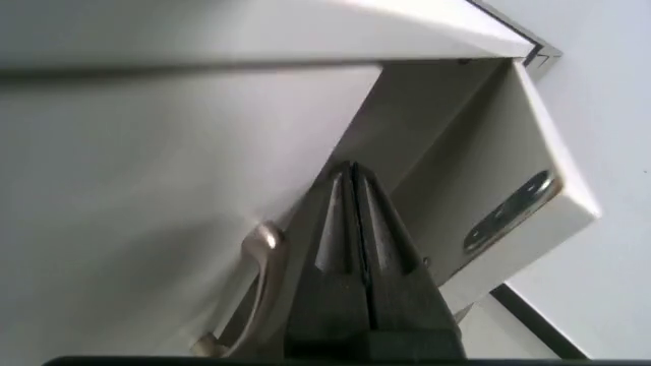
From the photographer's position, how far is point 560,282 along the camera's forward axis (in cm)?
87.9

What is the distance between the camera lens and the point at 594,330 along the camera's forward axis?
891mm

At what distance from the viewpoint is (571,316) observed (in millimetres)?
896

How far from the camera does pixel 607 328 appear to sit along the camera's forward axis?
867mm

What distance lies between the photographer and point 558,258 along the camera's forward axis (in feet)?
2.86

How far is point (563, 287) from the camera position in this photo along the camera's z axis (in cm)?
87.8
